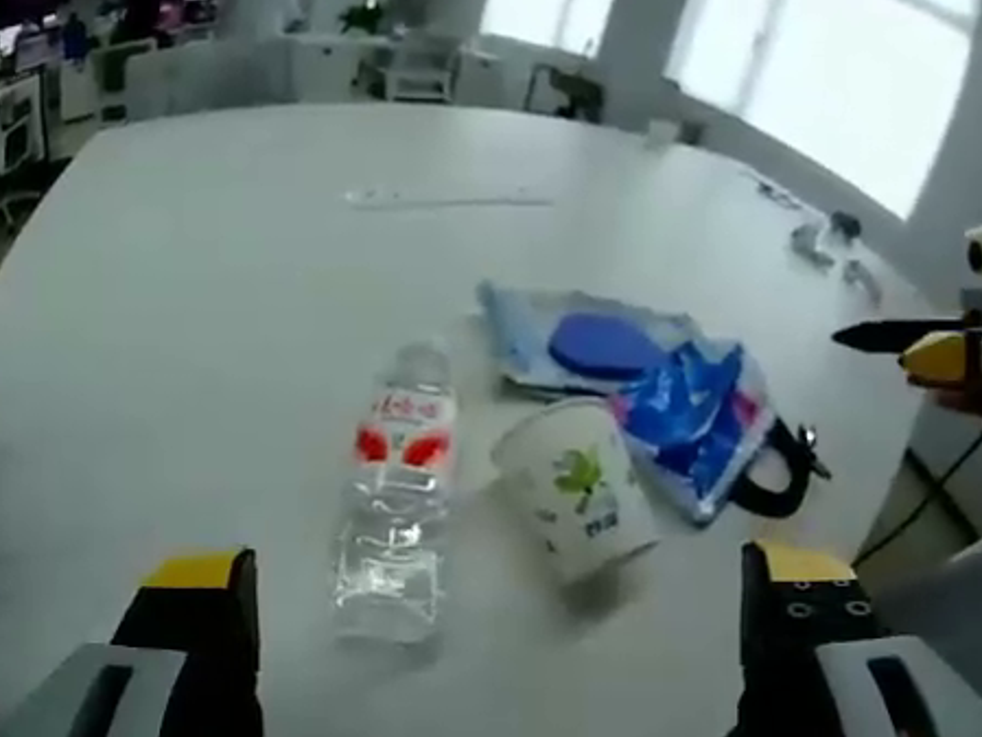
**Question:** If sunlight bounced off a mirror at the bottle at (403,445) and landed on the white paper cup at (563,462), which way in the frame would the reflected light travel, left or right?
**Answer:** right

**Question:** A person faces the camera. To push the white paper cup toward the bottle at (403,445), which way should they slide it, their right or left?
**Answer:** right

